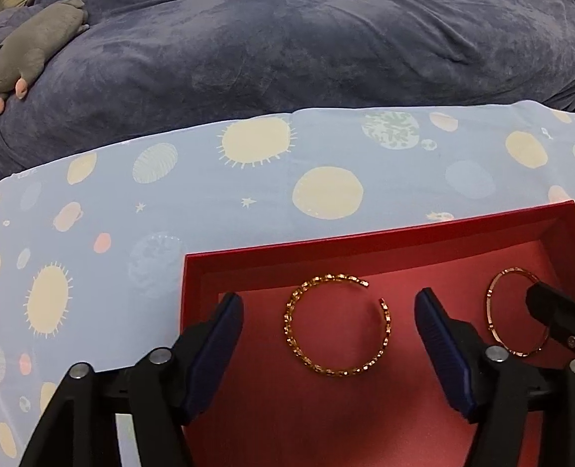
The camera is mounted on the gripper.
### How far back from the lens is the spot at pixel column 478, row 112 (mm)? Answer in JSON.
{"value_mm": 248}

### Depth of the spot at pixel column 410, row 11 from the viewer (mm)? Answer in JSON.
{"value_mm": 519}

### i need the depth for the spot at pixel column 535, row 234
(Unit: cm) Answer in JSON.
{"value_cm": 16}

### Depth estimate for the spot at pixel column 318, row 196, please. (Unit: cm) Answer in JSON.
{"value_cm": 22}

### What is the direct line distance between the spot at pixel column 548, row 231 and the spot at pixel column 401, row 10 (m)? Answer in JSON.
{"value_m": 0.62}

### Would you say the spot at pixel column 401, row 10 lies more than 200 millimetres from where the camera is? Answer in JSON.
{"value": true}

